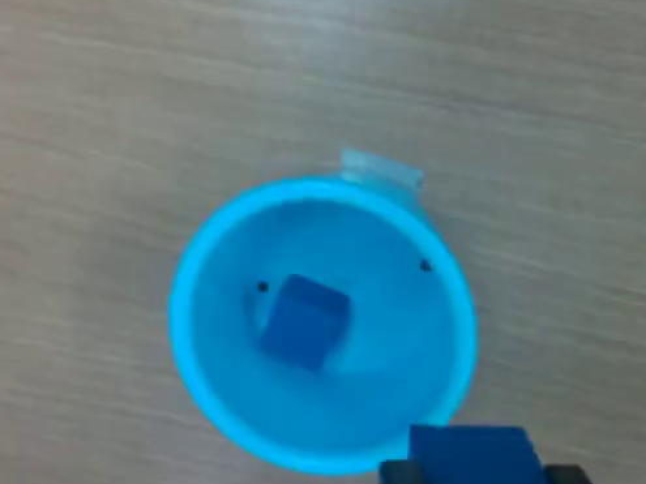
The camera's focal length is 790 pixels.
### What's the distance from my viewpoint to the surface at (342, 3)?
30.2 cm

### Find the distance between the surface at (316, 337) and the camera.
30.4 cm

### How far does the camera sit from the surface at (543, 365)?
32.3 cm

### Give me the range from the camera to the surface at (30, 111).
33.1 cm

